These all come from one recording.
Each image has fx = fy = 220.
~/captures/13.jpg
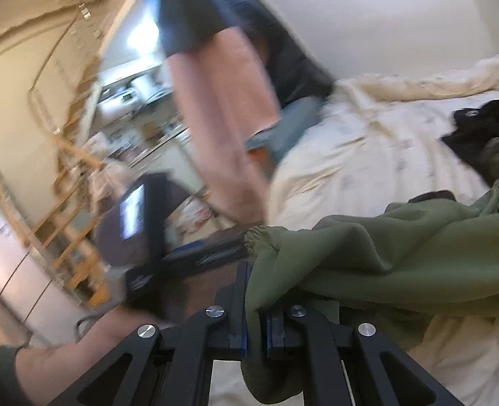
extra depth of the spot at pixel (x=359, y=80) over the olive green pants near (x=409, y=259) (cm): 85.0
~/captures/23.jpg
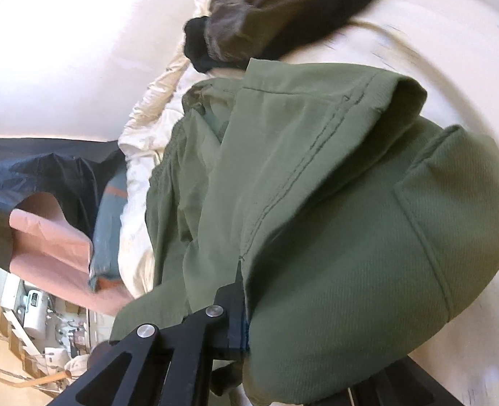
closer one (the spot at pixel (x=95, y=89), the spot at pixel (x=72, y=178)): spot at pixel (x=72, y=178)
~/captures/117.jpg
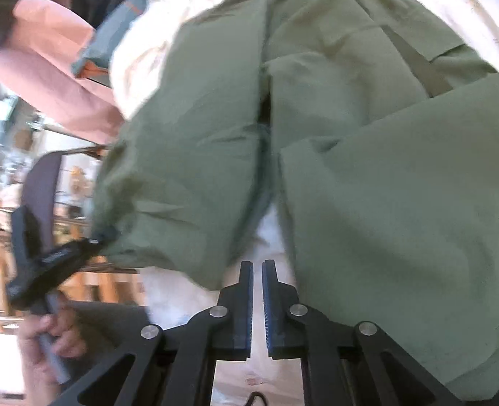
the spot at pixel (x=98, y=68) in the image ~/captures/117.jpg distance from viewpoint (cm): 38.7
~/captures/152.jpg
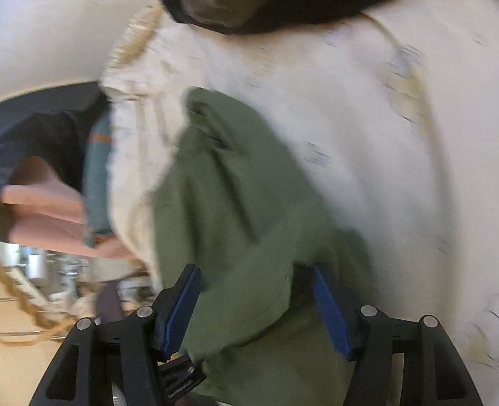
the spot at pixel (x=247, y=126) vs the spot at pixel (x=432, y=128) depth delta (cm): 12.0
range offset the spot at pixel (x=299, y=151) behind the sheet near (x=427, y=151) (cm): 8.5
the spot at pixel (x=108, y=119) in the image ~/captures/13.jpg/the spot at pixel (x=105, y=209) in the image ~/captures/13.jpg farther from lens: spot at pixel (x=108, y=119) in the image ~/captures/13.jpg
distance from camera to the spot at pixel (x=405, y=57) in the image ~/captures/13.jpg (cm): 97.6
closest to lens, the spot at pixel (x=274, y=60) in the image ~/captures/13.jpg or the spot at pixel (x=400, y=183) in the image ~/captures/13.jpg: spot at pixel (x=400, y=183) in the image ~/captures/13.jpg
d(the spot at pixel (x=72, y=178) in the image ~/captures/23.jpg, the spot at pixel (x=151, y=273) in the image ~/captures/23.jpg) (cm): 69.4
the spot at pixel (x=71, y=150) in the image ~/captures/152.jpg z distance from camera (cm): 73.6
